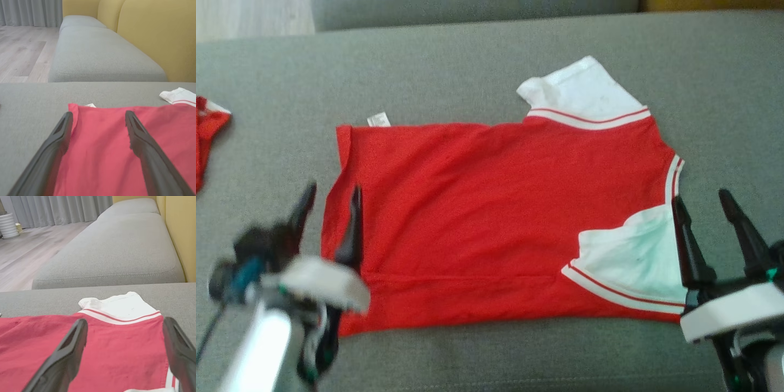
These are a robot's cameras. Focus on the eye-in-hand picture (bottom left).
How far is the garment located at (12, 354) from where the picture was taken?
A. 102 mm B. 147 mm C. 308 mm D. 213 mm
C. 308 mm
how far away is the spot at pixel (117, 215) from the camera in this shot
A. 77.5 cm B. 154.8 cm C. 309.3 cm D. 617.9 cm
B. 154.8 cm
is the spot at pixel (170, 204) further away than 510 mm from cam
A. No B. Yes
B. Yes
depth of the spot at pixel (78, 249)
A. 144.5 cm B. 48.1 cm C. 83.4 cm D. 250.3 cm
C. 83.4 cm
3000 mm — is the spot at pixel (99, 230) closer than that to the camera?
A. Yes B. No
A. Yes
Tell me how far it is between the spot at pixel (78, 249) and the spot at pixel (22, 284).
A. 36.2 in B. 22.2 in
A. 36.2 in
